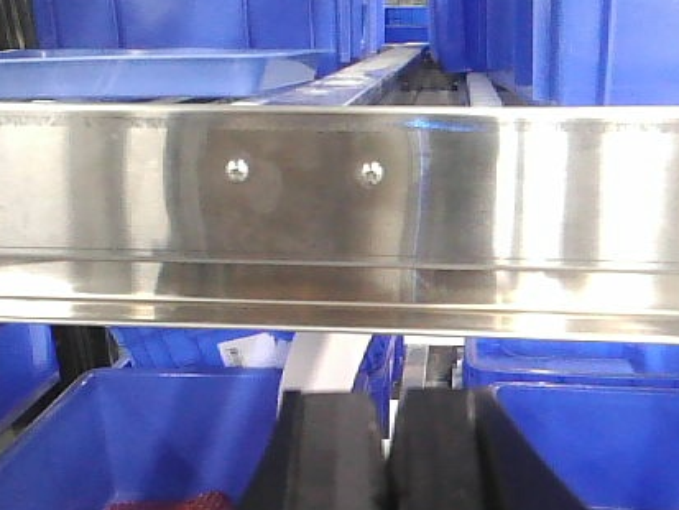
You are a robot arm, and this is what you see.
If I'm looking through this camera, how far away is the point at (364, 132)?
0.337 m

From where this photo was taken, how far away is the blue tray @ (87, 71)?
0.556 m

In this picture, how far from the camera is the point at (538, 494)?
0.088 m

